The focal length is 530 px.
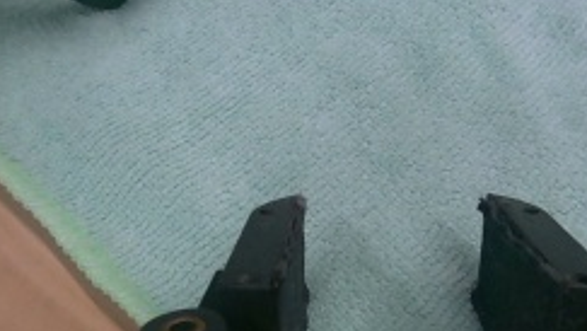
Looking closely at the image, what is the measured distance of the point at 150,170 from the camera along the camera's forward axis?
12.0cm

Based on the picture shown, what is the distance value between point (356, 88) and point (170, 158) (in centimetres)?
4.8

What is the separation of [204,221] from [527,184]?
66 mm

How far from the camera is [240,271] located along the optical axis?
0.073 meters

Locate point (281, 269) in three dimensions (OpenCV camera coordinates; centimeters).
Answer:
(-0.2, 1.4, 7.3)

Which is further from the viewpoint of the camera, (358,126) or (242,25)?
(242,25)

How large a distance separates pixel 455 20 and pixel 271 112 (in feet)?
0.198

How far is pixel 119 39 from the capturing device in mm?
159

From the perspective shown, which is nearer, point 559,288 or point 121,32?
point 559,288

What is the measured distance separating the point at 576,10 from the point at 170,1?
0.120 m

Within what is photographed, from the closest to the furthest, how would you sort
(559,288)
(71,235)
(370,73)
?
(559,288), (71,235), (370,73)

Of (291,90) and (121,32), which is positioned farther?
(121,32)

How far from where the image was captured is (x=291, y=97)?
0.439ft

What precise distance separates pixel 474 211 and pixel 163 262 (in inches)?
2.40

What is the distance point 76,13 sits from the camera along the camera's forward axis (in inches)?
6.77

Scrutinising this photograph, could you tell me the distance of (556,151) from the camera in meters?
0.109

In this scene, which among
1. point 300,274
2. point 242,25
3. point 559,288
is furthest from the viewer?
point 242,25

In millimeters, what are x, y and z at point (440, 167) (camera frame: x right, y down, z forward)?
(31, 1, 109)

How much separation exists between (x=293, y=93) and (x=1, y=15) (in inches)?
4.02

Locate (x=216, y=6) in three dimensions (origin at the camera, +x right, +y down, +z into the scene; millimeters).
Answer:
(-23, -48, 168)

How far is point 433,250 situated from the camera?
95 mm

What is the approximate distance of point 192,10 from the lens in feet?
0.547

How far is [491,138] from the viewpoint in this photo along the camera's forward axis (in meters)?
0.114
